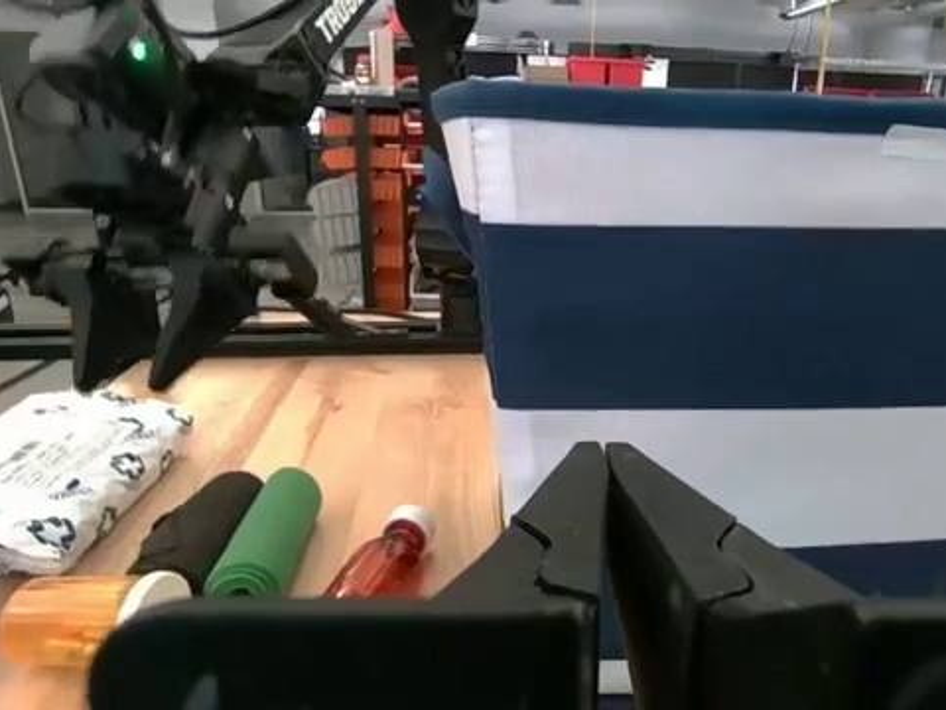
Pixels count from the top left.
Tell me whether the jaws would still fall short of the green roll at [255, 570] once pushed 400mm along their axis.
No
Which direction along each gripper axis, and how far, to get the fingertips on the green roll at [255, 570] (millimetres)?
Left 155mm, down 161mm and forward 169mm
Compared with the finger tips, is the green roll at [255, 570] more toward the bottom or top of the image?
Bottom
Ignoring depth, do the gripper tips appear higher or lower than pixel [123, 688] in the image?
Higher
